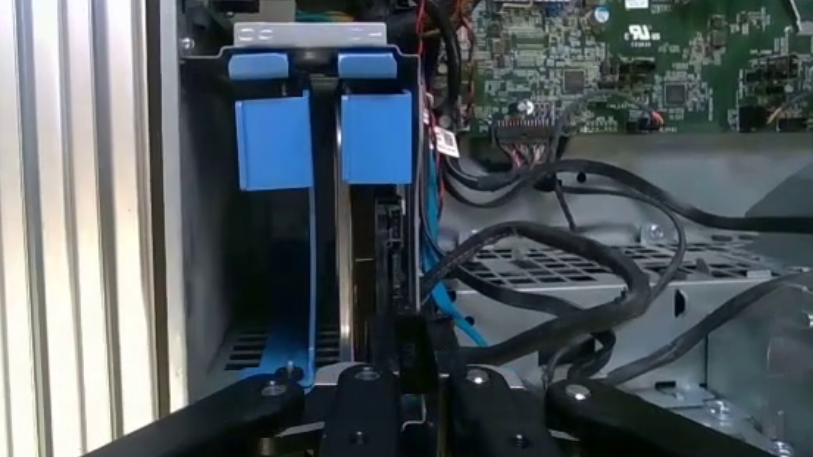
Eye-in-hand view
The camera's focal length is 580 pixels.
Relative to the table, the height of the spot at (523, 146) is 1.9 cm.
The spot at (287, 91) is 14.8 cm above the table.
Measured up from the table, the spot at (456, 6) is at 7.3 cm.
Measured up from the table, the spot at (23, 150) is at 0.0 cm.
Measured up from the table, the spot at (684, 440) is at 24.1 cm.
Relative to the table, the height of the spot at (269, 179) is 15.3 cm.
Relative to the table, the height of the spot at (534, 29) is 1.6 cm.
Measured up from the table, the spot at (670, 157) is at 0.0 cm.
